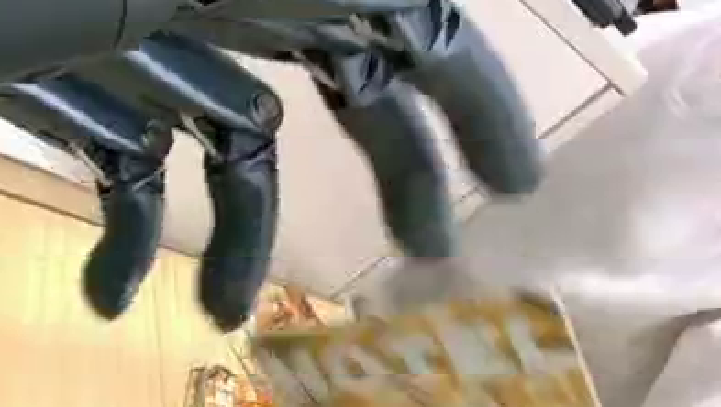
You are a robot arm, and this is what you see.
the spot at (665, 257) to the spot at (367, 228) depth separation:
4.0 in
